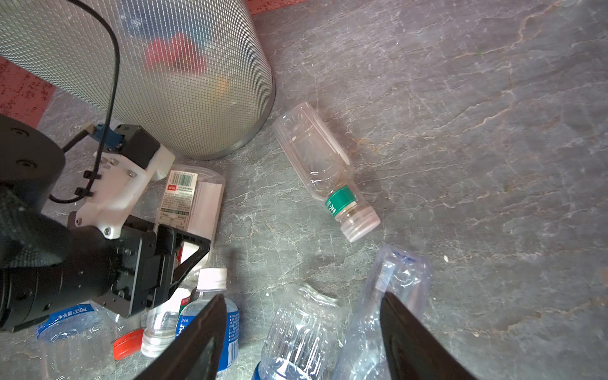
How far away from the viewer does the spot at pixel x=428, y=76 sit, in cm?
It's about 29.5 centimetres away.
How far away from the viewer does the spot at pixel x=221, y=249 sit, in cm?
It's about 29.3 centimetres away.
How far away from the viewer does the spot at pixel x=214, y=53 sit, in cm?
It's about 22.8 centimetres away.
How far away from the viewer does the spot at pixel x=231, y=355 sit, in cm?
It's about 21.2 centimetres away.
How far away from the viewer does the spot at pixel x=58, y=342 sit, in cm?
It's about 31.1 centimetres away.
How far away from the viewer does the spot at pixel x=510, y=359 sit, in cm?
It's about 18.9 centimetres away.
